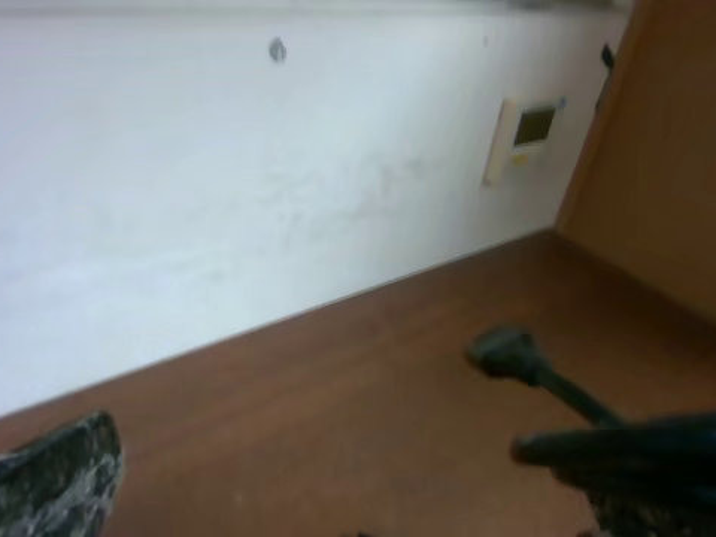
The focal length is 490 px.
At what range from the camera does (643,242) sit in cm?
79.3

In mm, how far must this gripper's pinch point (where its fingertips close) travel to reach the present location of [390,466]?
421

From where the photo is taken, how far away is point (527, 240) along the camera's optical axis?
872mm

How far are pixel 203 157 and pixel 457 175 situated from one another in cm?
36.7

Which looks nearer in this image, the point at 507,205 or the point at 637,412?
the point at 637,412

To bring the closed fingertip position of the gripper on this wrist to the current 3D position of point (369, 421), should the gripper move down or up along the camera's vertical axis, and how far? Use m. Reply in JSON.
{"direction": "down", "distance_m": 0.131}

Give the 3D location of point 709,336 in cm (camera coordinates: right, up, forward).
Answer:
(51.3, -9.9, 69.6)

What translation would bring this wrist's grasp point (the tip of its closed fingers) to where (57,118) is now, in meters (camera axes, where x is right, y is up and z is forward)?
(-0.236, 0.152, 0.285)

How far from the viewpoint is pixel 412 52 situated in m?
0.537

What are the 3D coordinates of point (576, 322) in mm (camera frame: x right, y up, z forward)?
(316, -79, 695)

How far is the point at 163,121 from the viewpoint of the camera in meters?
0.426

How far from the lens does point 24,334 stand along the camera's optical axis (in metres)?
0.456

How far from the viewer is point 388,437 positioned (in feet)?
1.667

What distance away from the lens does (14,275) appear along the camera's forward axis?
0.422 meters

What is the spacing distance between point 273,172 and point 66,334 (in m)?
0.263

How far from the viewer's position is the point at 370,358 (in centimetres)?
59.9

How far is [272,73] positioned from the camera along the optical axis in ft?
1.506

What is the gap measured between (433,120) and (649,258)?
1.509 ft

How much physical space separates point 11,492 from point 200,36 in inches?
16.55

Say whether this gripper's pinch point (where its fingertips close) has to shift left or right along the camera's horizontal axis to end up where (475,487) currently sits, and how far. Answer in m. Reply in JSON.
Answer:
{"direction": "right", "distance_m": 0.115}

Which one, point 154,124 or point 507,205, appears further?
point 507,205

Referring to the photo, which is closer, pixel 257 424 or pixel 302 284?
pixel 257 424

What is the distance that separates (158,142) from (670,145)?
0.715m

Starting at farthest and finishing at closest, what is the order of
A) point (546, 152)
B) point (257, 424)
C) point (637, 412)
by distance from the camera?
point (546, 152)
point (637, 412)
point (257, 424)

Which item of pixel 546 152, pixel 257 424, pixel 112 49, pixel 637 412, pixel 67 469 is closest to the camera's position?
pixel 67 469

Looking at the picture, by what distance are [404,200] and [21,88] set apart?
17.04 inches

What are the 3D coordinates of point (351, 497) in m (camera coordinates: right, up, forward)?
(-0.006, -0.214, 0.451)
